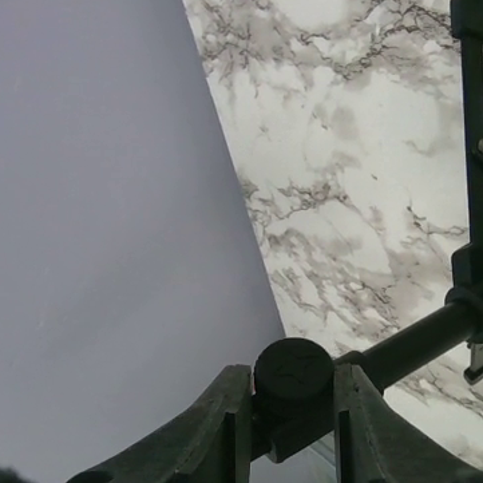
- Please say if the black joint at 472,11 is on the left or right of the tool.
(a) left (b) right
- b
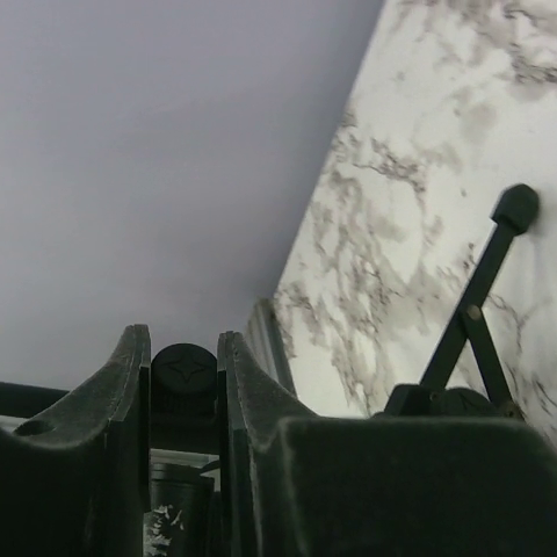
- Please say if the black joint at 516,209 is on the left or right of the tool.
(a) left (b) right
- b
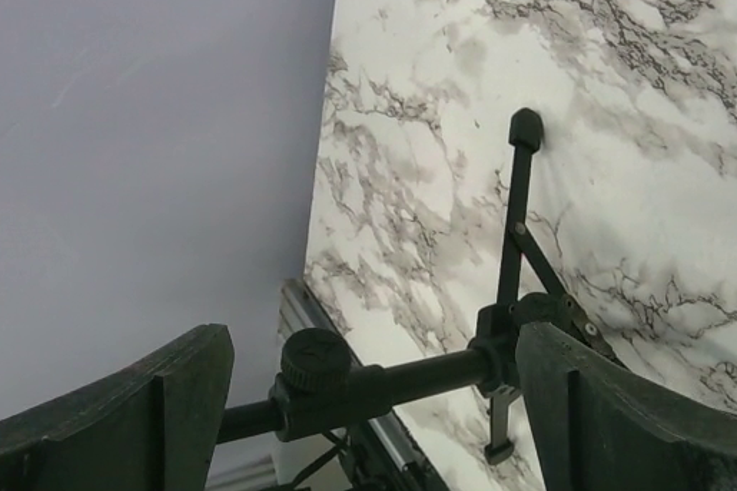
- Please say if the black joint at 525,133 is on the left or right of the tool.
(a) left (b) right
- b
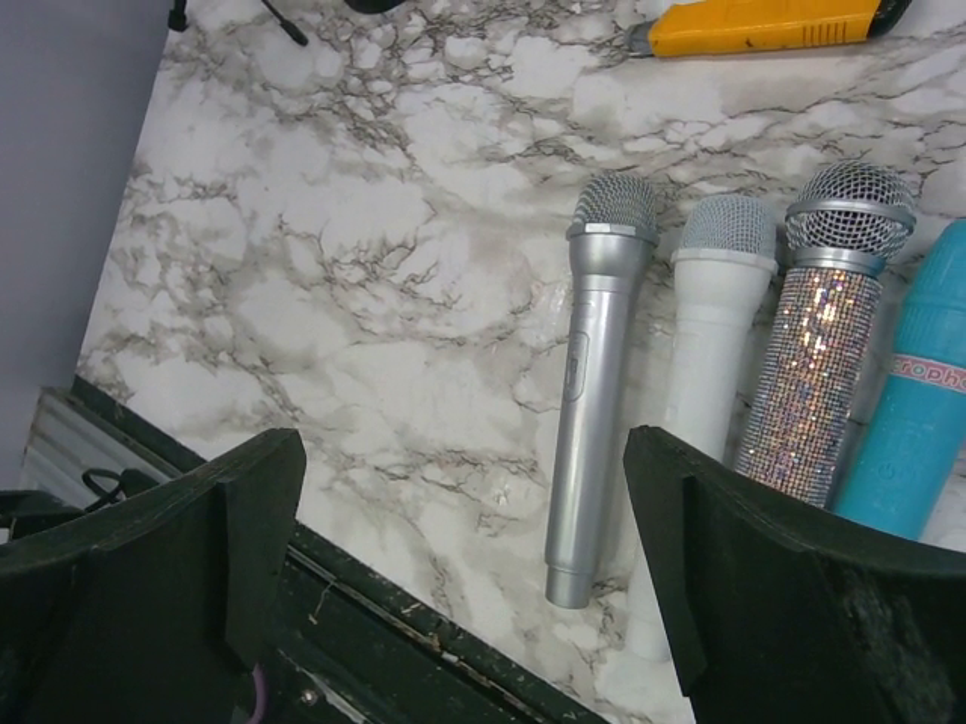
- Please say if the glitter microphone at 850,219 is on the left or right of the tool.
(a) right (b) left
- a
